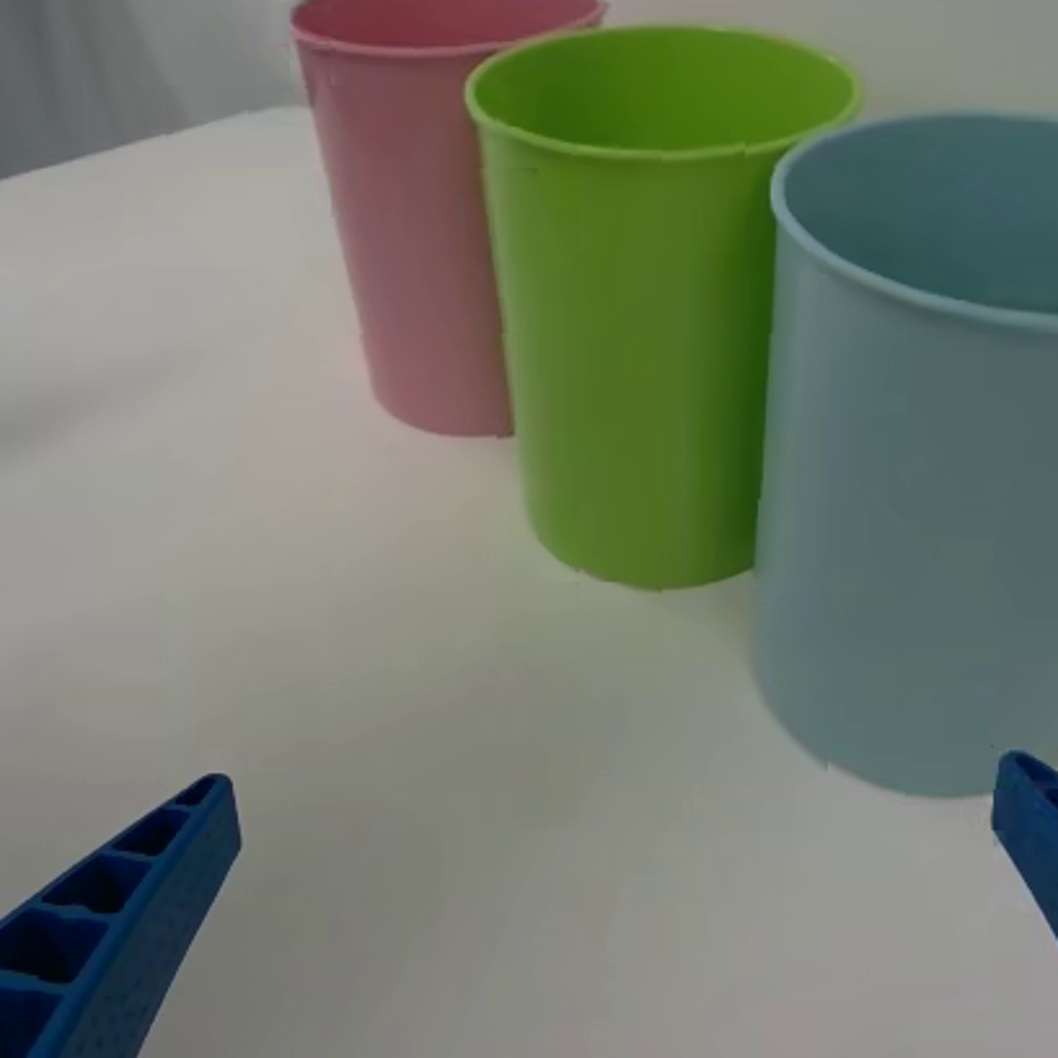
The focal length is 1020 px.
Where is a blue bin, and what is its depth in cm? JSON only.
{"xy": [981, 399], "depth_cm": 29.6}
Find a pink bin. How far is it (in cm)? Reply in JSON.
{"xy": [386, 81], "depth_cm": 47.4}
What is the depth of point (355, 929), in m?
0.38
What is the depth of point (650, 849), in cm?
39.8
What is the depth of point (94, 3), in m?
1.40
